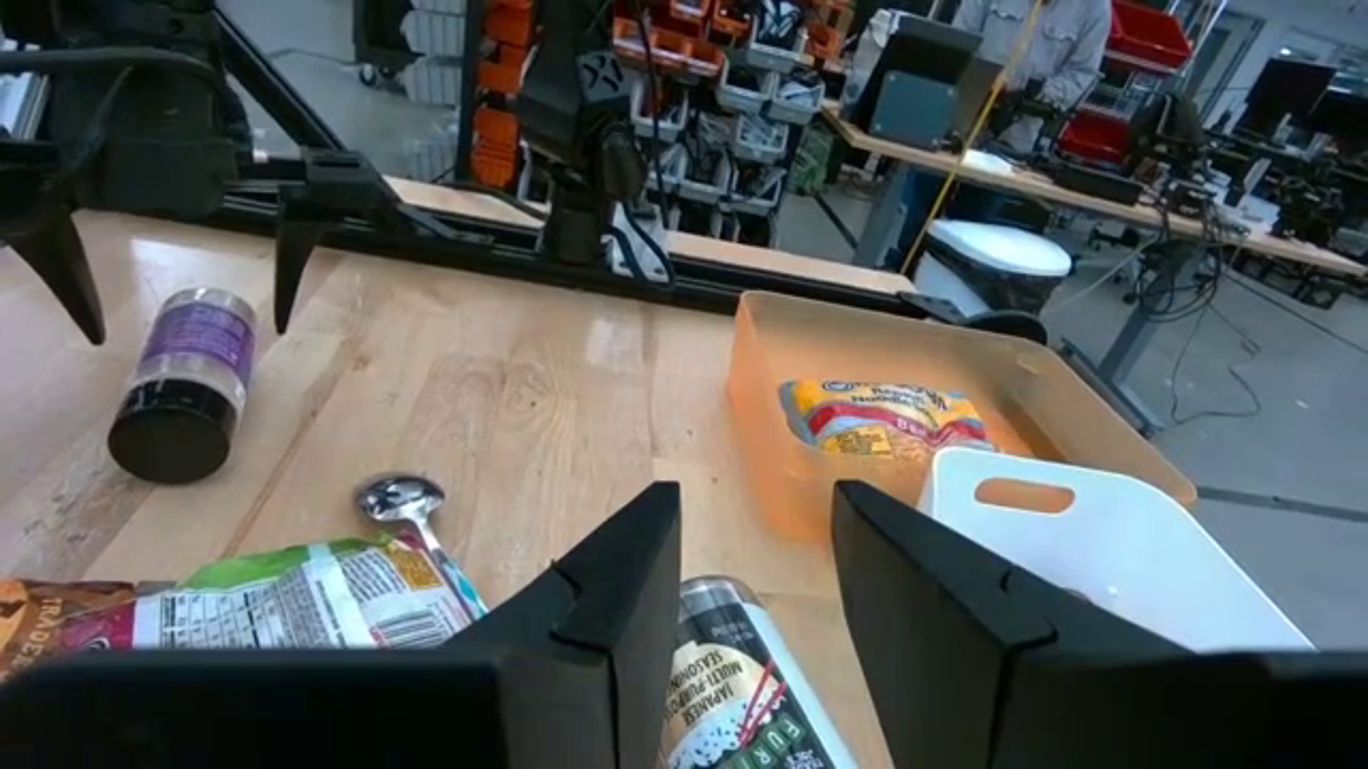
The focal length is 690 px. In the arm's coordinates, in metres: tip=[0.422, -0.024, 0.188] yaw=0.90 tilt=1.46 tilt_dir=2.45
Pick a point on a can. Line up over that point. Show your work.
Can: pixel (736, 684)
Spot straight below the gripper: below the picture
Error right in the picture: about 0.032 m
Error up in the picture: about 0.070 m
Picture right, in the arm's axes = (cos(yaw), sin(yaw)) = (cos(0.90), sin(0.90)) = (0.622, 0.783)
Picture up, in the arm's axes = (-sin(yaw), cos(yaw)) = (-0.783, 0.622)
Move = error right * picture right + error up * picture up = 0.032 * (0.622, 0.783) + 0.070 * (-0.783, 0.622) = (-0.035, 0.069) m
New position = tip + move = (0.422, -0.024) + (-0.035, 0.069) = (0.387, 0.045) m
Distance to move = sqrt((-0.035)^2 + 0.069^2) = 0.077 m
Lined up already (within 0.02 m)? 0.077 >= 0.02, so no
